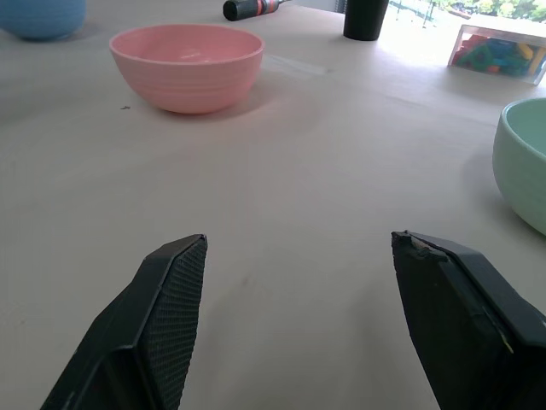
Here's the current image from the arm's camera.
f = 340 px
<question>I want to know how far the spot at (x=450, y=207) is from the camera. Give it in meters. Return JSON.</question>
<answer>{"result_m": 0.198}</answer>
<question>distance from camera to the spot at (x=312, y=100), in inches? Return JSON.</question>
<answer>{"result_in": 12.4}</answer>
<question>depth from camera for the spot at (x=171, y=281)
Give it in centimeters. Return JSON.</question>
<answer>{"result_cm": 7.2}</answer>
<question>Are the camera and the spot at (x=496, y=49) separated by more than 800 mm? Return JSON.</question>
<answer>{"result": false}</answer>
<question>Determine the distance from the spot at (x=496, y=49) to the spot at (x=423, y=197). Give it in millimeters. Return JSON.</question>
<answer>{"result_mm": 341}</answer>
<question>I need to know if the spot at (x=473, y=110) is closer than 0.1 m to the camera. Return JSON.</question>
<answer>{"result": false}</answer>
